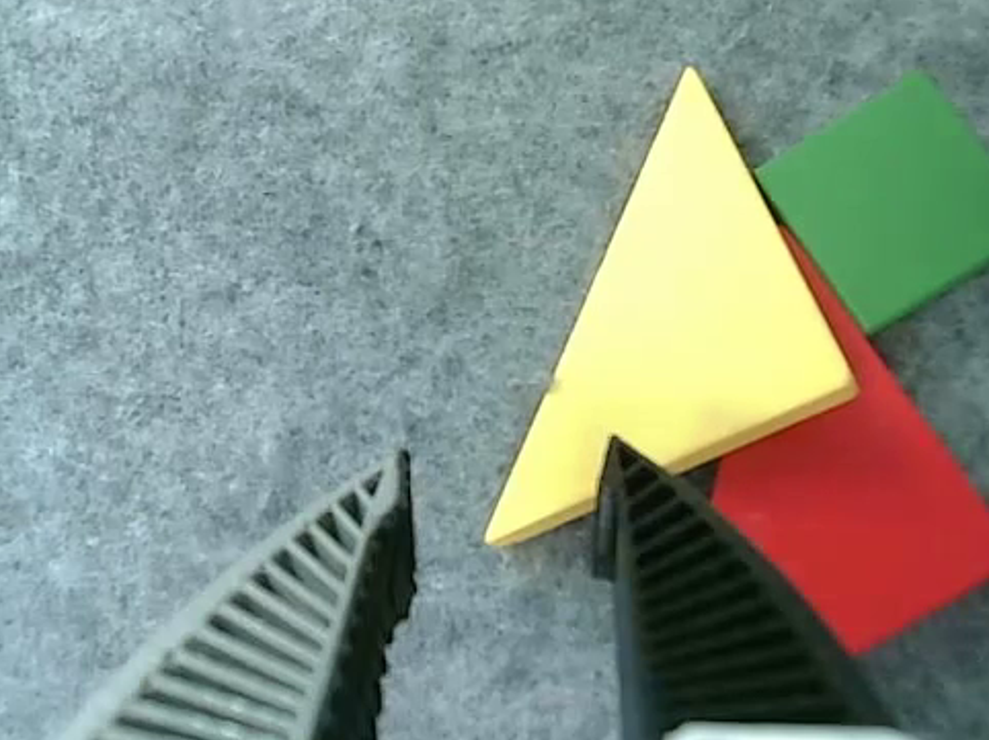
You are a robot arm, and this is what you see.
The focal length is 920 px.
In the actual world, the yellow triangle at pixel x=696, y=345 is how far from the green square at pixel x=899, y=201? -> 1.7 in
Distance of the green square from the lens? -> 6.3 in
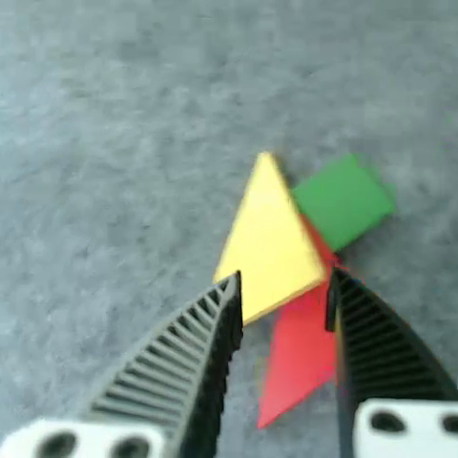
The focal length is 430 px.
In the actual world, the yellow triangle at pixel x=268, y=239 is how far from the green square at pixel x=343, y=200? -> 1.5 in
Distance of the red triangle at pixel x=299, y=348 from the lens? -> 7.3 in
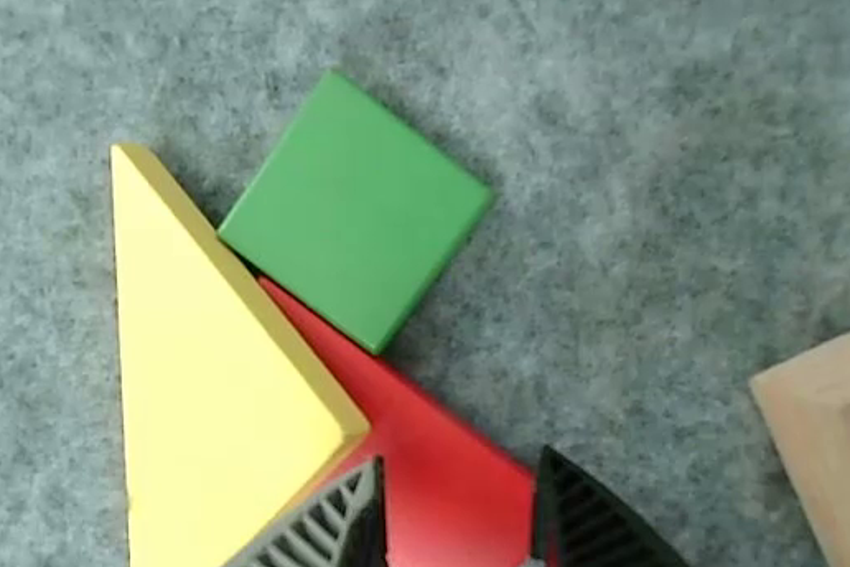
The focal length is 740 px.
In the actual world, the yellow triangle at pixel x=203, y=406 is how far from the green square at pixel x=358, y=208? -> 1.7 in
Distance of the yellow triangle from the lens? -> 5.1 in
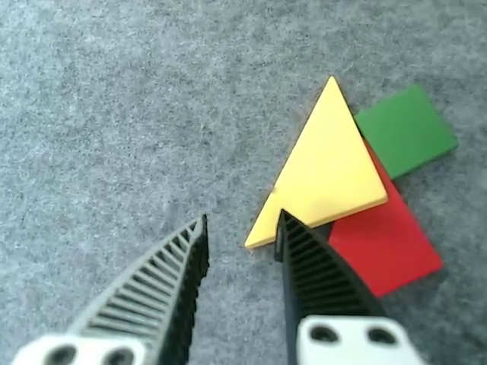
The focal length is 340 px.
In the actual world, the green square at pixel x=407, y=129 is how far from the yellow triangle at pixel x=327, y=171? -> 1.7 in
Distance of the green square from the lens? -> 6.4 in
